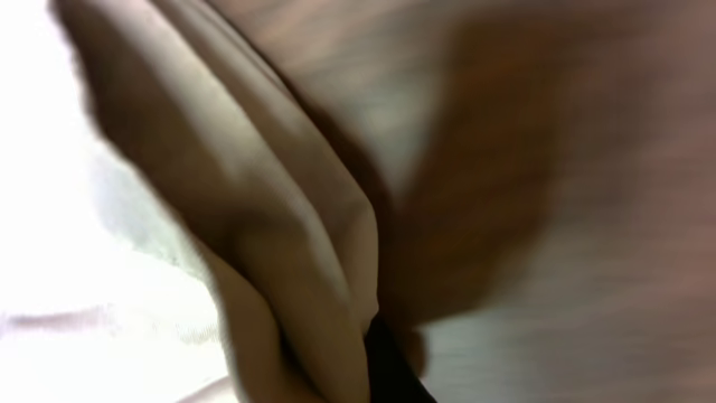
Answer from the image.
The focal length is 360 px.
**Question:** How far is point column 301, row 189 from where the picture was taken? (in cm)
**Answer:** Looks like 8.7 cm.

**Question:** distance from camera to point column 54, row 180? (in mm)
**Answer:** It's 123 mm away.

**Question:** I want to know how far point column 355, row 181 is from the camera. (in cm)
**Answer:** The camera is 8.5 cm from point column 355, row 181.

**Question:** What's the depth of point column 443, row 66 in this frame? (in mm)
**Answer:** About 70 mm from the camera.

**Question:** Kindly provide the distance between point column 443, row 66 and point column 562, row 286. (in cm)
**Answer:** Looks like 5.5 cm.

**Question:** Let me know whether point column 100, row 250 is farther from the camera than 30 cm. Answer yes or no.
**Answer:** no

